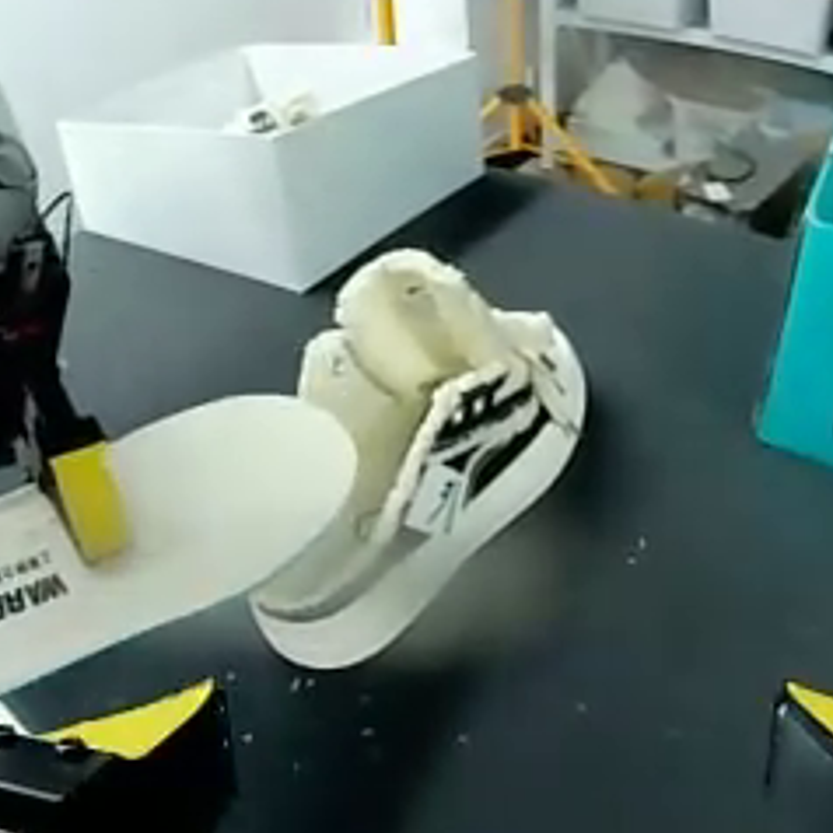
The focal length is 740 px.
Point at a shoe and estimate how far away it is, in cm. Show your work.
Position in the image: (460, 397)
Edges: (303, 663), (489, 306)
Apparent size = sqrt((489 - 303)^2 + (663 - 306)^2) = 403 px
True size: about 19.3 cm
Depth = focal length * true size / apparent size = 740 * 19.3 / 403 = 35.4 cm
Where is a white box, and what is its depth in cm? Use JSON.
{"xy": [173, 173], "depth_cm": 58.8}
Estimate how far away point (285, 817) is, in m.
0.282
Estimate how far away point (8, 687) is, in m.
0.187
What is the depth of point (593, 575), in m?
0.379
